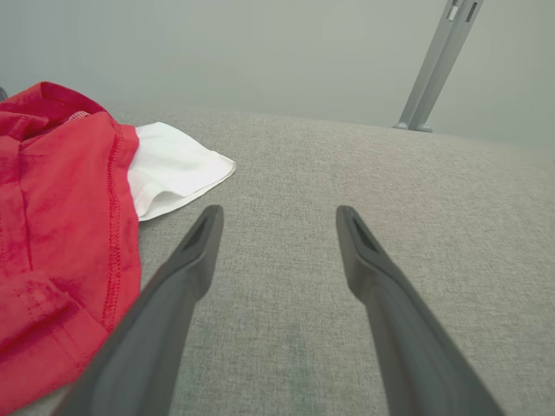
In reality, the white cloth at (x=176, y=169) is 0.070 m wide.
